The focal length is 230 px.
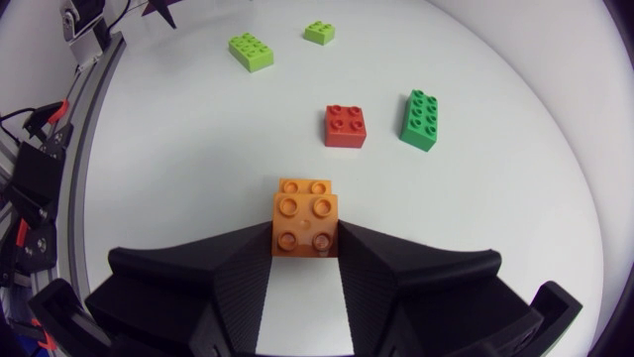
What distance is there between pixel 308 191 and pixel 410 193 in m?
0.092

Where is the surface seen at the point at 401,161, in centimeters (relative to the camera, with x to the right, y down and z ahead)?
(8.3, -0.5, 18.9)

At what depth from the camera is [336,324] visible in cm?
12.2

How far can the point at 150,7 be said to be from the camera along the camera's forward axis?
424 millimetres

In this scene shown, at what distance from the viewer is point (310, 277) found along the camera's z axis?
138 millimetres

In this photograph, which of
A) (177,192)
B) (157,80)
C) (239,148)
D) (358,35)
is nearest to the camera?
(177,192)

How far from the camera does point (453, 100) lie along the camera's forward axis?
24.4 centimetres

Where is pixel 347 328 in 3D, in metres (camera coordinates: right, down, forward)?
(0.026, 0.107, 0.120)

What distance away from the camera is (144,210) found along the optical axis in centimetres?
14.9

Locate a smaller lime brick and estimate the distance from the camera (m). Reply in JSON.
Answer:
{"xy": [319, 32], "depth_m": 0.262}

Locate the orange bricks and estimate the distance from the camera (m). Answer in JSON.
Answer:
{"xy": [306, 210], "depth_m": 0.111}

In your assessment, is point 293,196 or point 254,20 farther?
point 254,20

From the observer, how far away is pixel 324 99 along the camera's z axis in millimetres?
220

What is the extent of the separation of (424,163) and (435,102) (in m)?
0.069

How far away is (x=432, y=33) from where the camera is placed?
0.360 m

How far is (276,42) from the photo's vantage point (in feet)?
0.904

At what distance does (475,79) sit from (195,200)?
430mm

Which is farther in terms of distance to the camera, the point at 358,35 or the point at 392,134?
the point at 358,35
